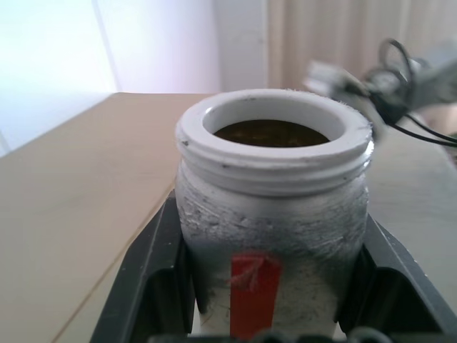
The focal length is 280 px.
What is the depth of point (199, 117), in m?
0.062
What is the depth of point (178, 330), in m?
0.067
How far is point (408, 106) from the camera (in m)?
0.323
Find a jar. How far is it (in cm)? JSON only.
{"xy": [290, 204], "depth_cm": 5.3}
